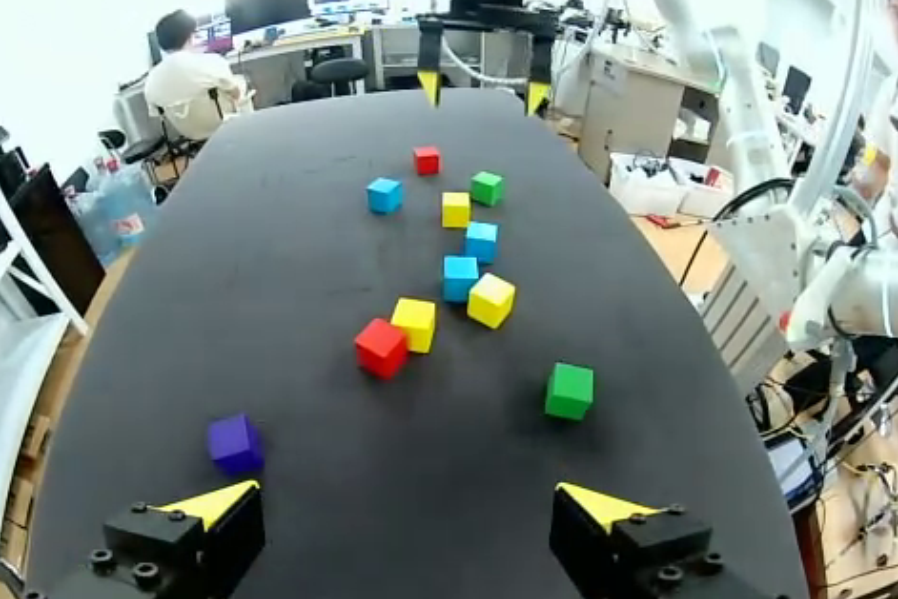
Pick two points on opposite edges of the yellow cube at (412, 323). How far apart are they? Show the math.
True size: about 4.1 cm
Opposite edges: (409, 349), (416, 300)
Size in pixels = sqrt((416 - 409)^2 + (349 - 300)^2) = 49 px
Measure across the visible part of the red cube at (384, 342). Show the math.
True size: about 4.0 cm
Opposite edges: (367, 369), (395, 327)
Size in pixels = sqrt((395 - 367)^2 + (369 - 327)^2) = 50 px
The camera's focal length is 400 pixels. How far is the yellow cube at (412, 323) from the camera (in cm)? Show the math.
Depth = focal length * true size / size in pixels = 400 * 4.1 / 49 = 33.5 cm
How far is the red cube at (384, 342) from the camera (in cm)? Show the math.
Depth = focal length * true size / size in pixels = 400 * 4.0 / 50 = 32.0 cm
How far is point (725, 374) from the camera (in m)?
0.302
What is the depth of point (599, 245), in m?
0.424
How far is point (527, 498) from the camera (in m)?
0.252
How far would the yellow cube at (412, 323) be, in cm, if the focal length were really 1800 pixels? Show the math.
Depth = focal length * true size / size in pixels = 1800 * 4.1 / 49 = 150.6 cm
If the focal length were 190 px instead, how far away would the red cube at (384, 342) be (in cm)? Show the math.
Depth = focal length * true size / size in pixels = 190 * 4.0 / 50 = 15.2 cm
